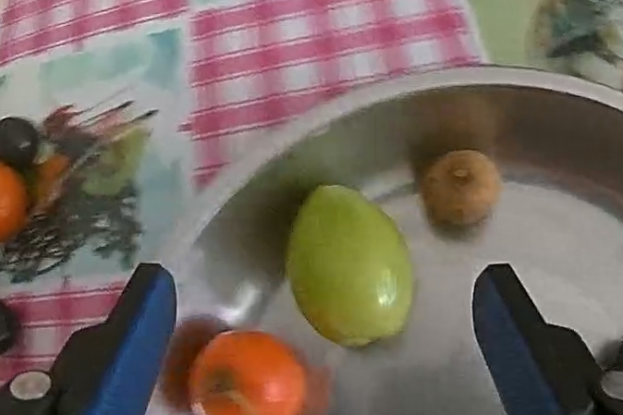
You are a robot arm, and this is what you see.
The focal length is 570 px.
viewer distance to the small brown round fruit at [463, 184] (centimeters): 18
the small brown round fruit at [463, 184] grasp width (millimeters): 27
